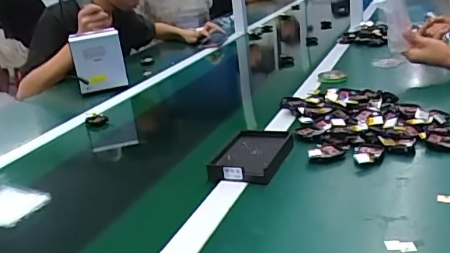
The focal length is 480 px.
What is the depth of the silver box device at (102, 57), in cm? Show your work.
Opposite edges: (92, 31), (104, 90)
Real size ≈ 15.6 cm
Size in pixels = √((104 − 92)² + (90 − 31)²) = 60 px
Distance = focal length × real size ÷ size in pixels = 480 × 15.6 ÷ 60 = 124.8 cm
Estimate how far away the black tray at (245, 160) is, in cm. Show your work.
Opposite edges: (208, 180), (293, 135)
Real size ≈ 14.2 cm
Size in pixels = √((293 − 208)² + (180 − 135)²) = 96 px
Distance = focal length × real size ÷ size in pixels = 480 × 14.2 ÷ 96 = 71.0 cm
